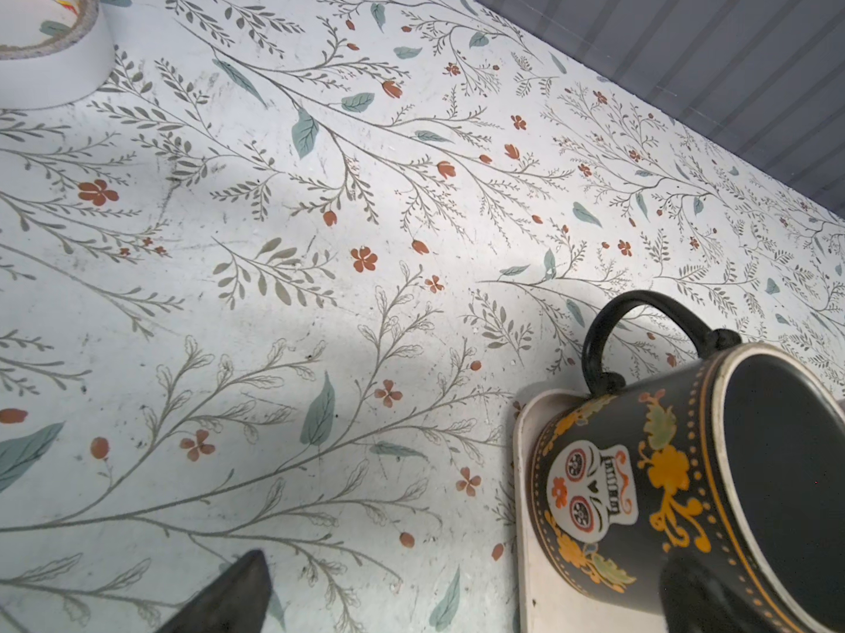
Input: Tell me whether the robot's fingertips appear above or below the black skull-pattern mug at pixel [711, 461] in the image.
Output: below
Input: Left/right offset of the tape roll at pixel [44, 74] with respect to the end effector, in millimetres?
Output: 194 to the left
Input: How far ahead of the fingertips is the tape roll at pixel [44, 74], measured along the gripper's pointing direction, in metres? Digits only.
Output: 0.159
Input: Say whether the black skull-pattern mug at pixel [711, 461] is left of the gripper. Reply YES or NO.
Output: NO
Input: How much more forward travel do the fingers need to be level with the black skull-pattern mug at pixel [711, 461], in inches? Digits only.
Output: 1.5
